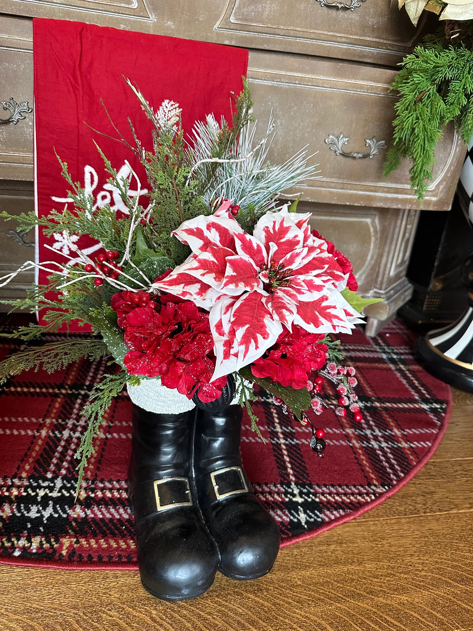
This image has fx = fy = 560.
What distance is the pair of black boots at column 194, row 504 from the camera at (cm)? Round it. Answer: About 84 centimeters
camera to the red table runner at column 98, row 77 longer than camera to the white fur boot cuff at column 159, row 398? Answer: Yes
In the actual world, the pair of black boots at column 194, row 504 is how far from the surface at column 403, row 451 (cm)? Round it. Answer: About 44 centimeters
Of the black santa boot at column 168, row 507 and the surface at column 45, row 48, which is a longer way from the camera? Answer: The surface at column 45, row 48
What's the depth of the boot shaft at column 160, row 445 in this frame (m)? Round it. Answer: About 0.82 meters
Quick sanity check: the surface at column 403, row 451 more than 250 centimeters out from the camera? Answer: No
